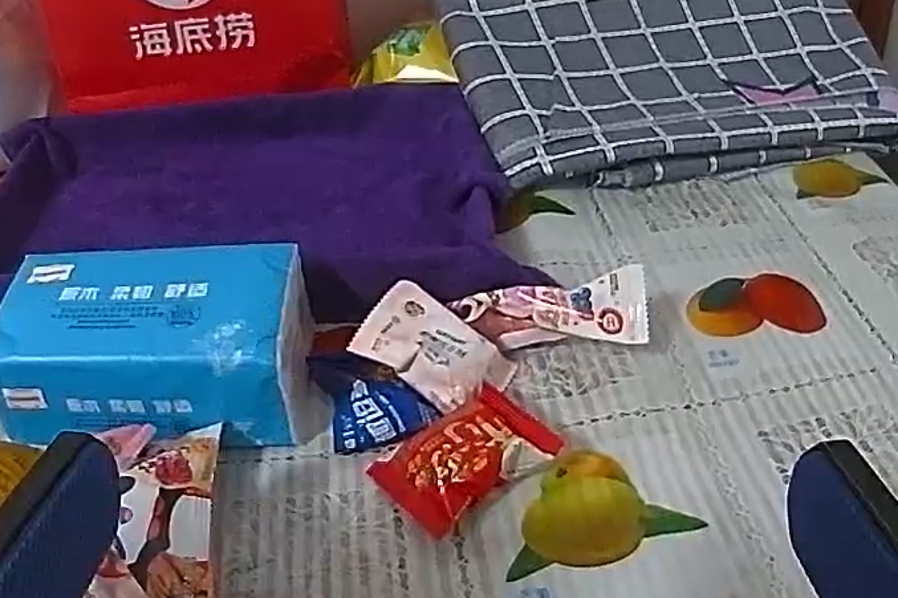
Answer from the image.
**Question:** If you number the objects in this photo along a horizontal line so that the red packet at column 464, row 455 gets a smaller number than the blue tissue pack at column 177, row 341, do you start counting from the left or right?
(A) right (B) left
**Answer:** (A)

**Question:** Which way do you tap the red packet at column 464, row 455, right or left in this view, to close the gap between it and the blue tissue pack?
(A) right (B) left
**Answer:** (B)

